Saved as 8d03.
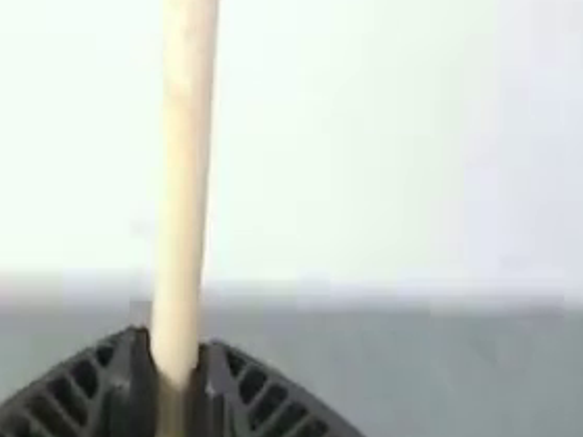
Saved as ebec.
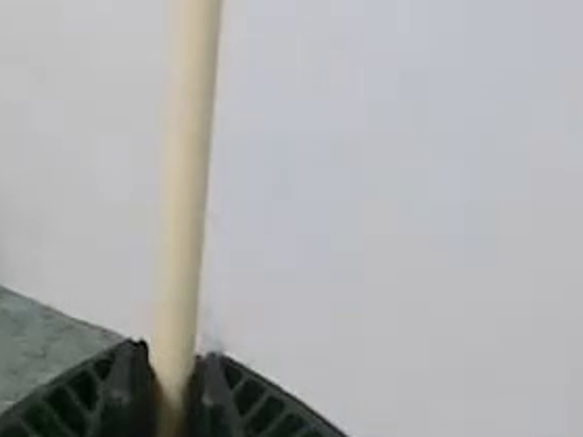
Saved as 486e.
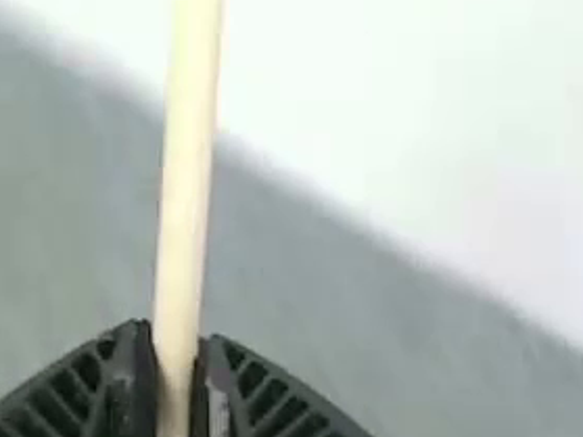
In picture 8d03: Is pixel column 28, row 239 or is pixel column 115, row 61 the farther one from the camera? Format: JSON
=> {"result": "pixel column 28, row 239"}
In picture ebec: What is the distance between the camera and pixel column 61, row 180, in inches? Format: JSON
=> {"result_in": 25.9}
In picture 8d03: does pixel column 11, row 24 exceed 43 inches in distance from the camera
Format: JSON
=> {"result": false}
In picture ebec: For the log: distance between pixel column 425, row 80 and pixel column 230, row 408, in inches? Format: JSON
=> {"result_in": 16.3}
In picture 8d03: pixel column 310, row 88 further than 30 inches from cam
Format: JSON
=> {"result": false}
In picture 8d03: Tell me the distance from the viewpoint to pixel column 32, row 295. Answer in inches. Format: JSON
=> {"result_in": 23.4}
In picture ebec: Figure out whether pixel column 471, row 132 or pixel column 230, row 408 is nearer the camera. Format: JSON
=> {"result": "pixel column 230, row 408"}
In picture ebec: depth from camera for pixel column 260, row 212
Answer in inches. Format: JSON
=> {"result_in": 23.4}
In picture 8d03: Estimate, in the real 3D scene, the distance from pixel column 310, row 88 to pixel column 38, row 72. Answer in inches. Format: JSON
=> {"result_in": 5.8}
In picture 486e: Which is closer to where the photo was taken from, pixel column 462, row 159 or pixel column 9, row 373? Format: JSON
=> {"result": "pixel column 9, row 373"}
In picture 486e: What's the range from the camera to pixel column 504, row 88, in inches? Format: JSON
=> {"result_in": 19.1}
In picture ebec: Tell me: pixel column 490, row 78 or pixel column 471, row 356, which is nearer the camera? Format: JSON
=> {"result": "pixel column 490, row 78"}
